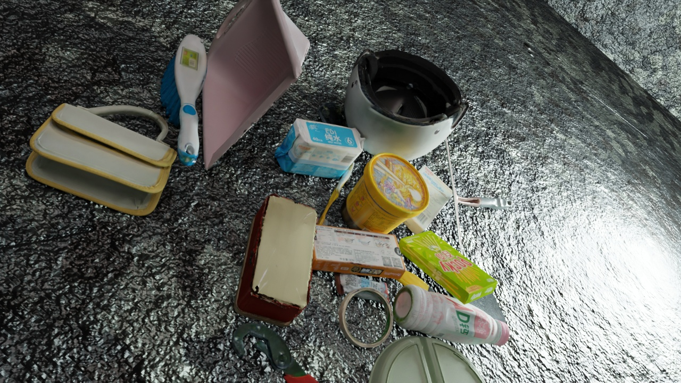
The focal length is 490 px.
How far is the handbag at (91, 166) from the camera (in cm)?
66.4
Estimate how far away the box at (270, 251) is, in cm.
67.6
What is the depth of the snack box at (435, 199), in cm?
94.9
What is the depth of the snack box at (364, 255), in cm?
76.3
